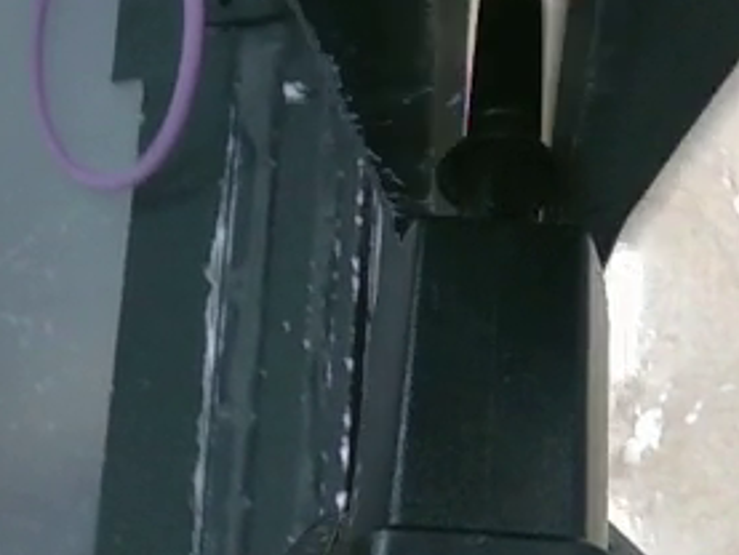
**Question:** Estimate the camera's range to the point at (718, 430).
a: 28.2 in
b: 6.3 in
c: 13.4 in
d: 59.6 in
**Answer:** c

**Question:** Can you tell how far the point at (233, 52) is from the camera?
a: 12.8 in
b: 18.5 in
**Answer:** b

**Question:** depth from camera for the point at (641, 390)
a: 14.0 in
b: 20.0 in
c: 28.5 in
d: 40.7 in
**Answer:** a

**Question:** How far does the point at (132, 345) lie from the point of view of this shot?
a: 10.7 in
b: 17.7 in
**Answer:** b

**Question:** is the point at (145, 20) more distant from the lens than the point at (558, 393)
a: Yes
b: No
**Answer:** a

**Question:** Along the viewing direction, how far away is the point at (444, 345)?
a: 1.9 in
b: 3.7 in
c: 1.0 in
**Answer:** b

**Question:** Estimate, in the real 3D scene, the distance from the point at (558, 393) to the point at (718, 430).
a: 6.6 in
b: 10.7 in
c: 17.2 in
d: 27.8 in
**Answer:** b

